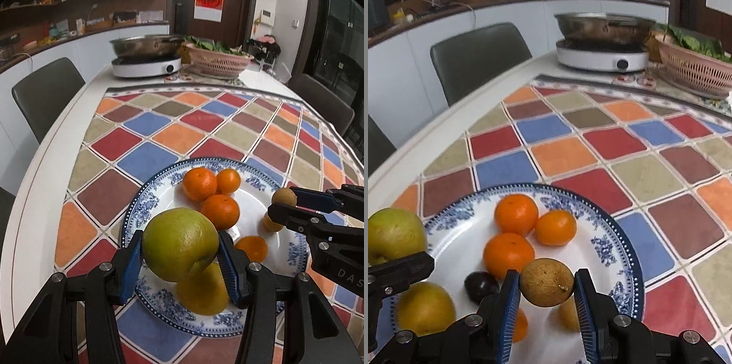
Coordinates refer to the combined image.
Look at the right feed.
**Question:** Quick one: depth of the steel pan at (603, 35) (meters)? Leave out the unit.
**Answer:** 0.455

**Question:** Quick one: depth of the yellow fruit at (425, 308) (meters)? Leave out the unit.
**Answer:** 0.125

**Question:** Quick one: depth of the dark plum at (481, 286) (meters)? Leave out the unit.
**Answer:** 0.155

**Question:** Quick one: depth of the surface at (437, 301) (meters)? Leave out the unit.
**Answer:** 0.134

**Question:** Quick one: depth of the plate at (624, 256) (meters)? Leave out the unit.
**Answer:** 0.176

**Question:** Quick one: depth of the surface at (445, 65) (meters)? Leave out the unit.
**Answer:** 0.593

**Question:** which one closer to camera, the small brown round fruit at (546, 283) or the checkered tablecloth at (697, 179)?
**Answer:** small brown round fruit

